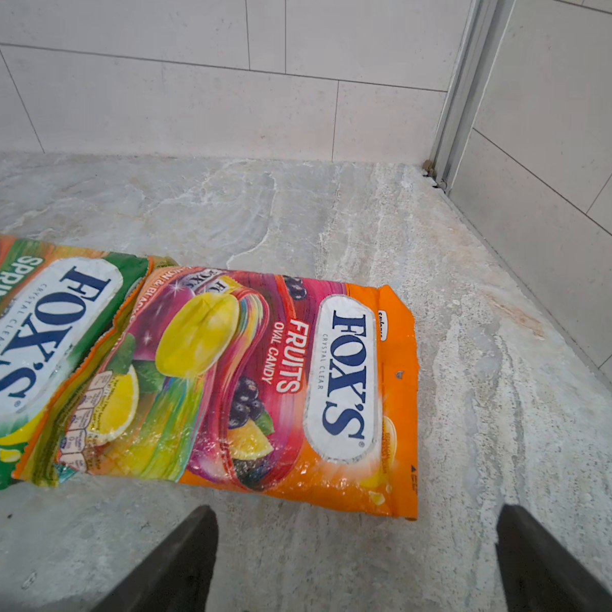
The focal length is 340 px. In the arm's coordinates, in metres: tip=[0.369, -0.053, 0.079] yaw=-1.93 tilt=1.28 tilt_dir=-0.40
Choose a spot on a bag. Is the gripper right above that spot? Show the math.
Bag: at (252, 387)
Spot straight below the gripper: (329, 589)
Offset right in the picture ≈ -0.042 m
Offset up in the picture ≈ 0.062 m
Picture right, in the arm's axes = (cos(yaw), sin(yaw)) = (cos(-1.93), sin(-1.93)) = (-0.352, -0.936)
Picture up, in the arm's axes = (-sin(yaw), cos(yaw)) = (0.936, -0.352)
Move = offset right × picture right + offset up × picture up = -0.042 × (-0.352, -0.936) + 0.062 × (0.936, -0.352) = (0.073, 0.017) m
Target = tip + move = (0.369, -0.053) + (0.073, 0.017) = (0.442, -0.036) m
Length of the move = √(0.073² + 0.017²) = 0.075 m
Lined up (within 0.02 m)? 0.075 ≥ 0.02, so no
